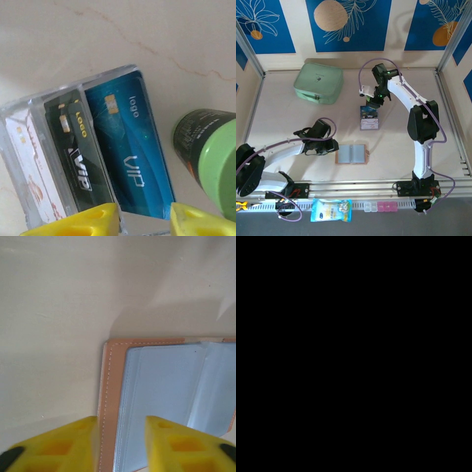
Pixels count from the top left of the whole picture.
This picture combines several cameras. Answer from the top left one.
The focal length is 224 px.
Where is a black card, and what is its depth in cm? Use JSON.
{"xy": [77, 151], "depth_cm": 14.4}
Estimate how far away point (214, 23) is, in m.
0.17
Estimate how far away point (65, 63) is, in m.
0.18
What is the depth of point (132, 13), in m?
0.17
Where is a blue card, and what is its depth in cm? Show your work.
Location: (128, 151)
Edges: (109, 70), (148, 216)
Size in the image = √((148 − 109)² + (216 − 70)²) = 151 px
Physical size ≈ 9.0 cm
Depth = focal length × physical size ÷ size in the image = 224 × 9.0 ÷ 151 = 13.4 cm
